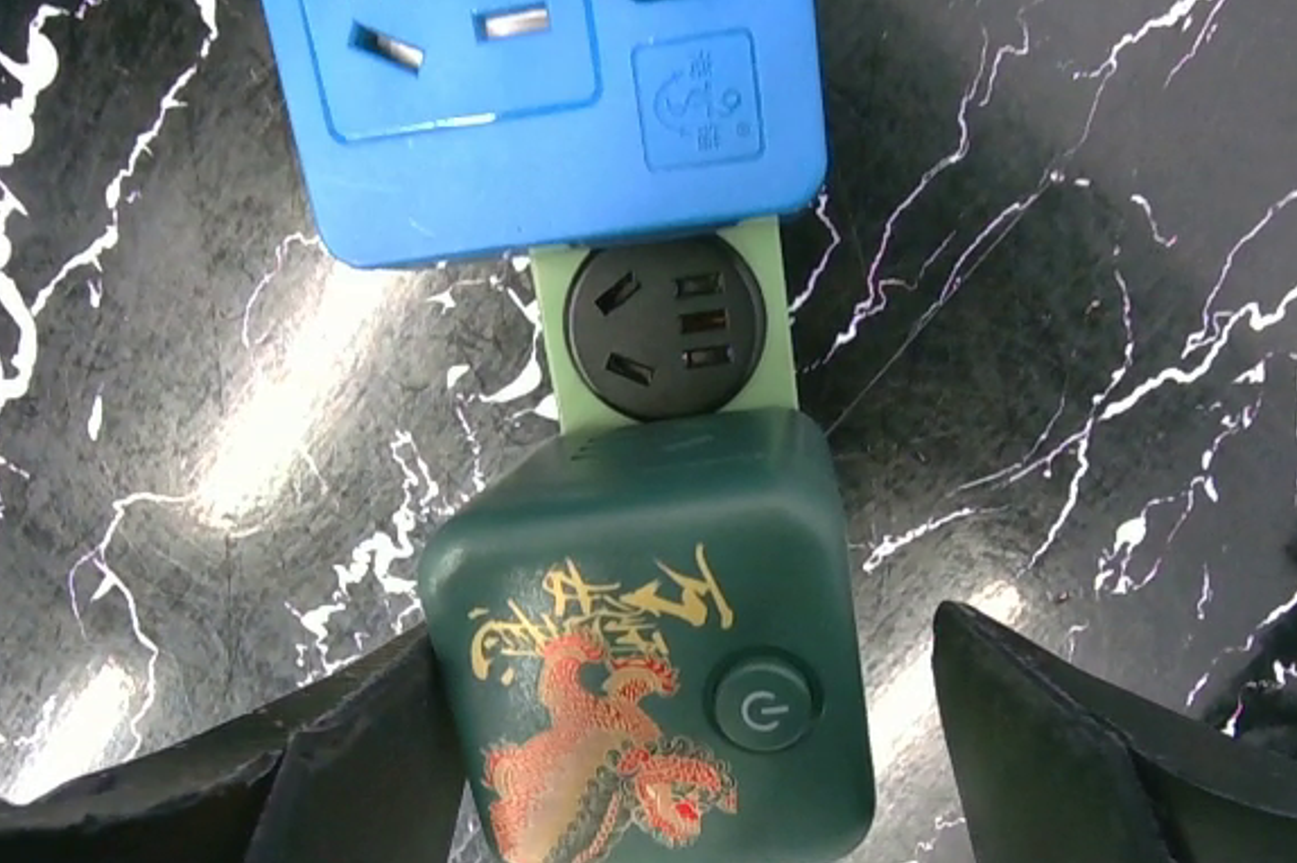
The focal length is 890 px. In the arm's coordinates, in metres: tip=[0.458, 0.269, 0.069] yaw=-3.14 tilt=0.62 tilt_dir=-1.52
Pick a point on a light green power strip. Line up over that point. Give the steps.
Light green power strip: pixel (579, 407)
Going straight down, the gripper lands at: (705, 621)
Offset right in the picture ≈ -0.023 m
Offset up in the picture ≈ 0.034 m
Picture right, in the arm's axes = (cos(yaw), sin(yaw)) = (cos(-3.14), sin(-3.14)) = (-1.000, -0.002)
Picture up, in the arm's axes = (-sin(yaw), cos(yaw)) = (0.002, -1.000)
Move = offset right × picture right + offset up × picture up = -0.023 × (-1.000, -0.002) + 0.034 × (0.002, -1.000) = (0.023, -0.034) m
New position = tip + move = (0.458, 0.269) + (0.023, -0.034) = (0.481, 0.235) m
Length of the move = √(0.023² + (-0.034)²) = 0.041 m
Already lined up (within 0.02 m)? 0.041 ≥ 0.02, so no
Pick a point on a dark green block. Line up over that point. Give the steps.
Dark green block: pixel (654, 563)
Going straight down, the gripper lands at: (705, 621)
Offset right in the picture ≈ -0.005 m
Offset up in the picture ≈ 0.022 m
Picture right, in the arm's axes = (cos(yaw), sin(yaw)) = (cos(-3.14), sin(-3.14)) = (-1.000, -0.002)
Picture up, in the arm's axes = (-sin(yaw), cos(yaw)) = (0.002, -1.000)
Move = offset right × picture right + offset up × picture up = -0.005 × (-1.000, -0.002) + 0.022 × (0.002, -1.000) = (0.005, -0.022) m
New position = tip + move = (0.458, 0.269) + (0.005, -0.022) = (0.463, 0.247) m
Length of the move = √(0.005² + (-0.022)²) = 0.023 m
Already lined up (within 0.02 m)? 0.023 ≥ 0.02, so no
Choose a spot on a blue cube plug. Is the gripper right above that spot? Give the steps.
Blue cube plug: pixel (489, 102)
Going straight down, the gripper lands at: (705, 621)
Offset right in the picture ≈ -0.021 m
Offset up in the picture ≈ 0.074 m
Picture right, in the arm's axes = (cos(yaw), sin(yaw)) = (cos(-3.14), sin(-3.14)) = (-1.000, -0.002)
Picture up, in the arm's axes = (-sin(yaw), cos(yaw)) = (0.002, -1.000)
Move = offset right × picture right + offset up × picture up = -0.021 × (-1.000, -0.002) + 0.074 × (0.002, -1.000) = (0.021, -0.074) m
New position = tip + move = (0.458, 0.269) + (0.021, -0.074) = (0.479, 0.195) m
Length of the move = √(0.021² + (-0.074)²) = 0.077 m
Lined up (within 0.02 m)? 0.077 ≥ 0.02, so no
